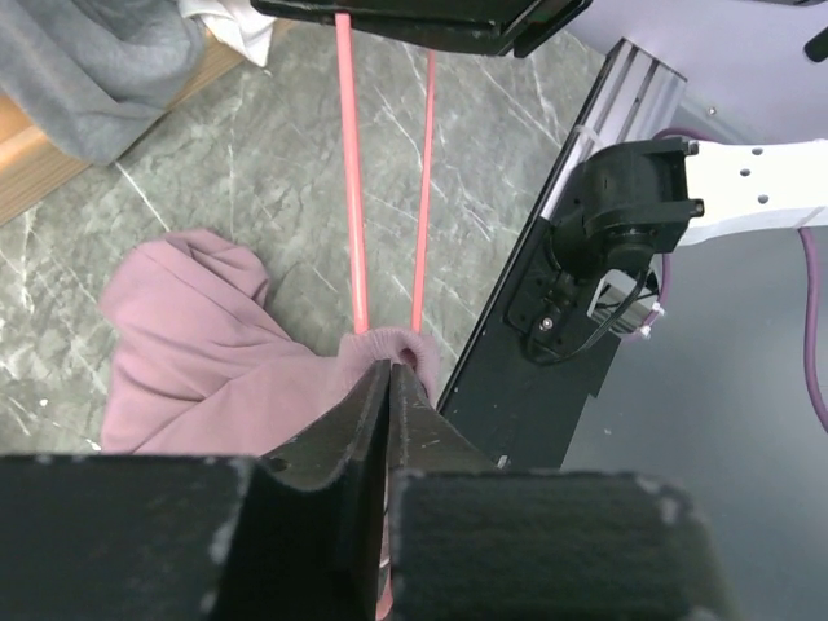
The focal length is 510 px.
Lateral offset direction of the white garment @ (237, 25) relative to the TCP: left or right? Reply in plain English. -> Left.
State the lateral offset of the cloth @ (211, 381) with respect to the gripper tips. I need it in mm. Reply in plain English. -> It's 137 millimeters to the left.
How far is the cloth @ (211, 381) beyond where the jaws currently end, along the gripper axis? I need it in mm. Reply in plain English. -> 106 millimeters forward.
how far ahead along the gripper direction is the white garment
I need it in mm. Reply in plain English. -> 347 millimeters.
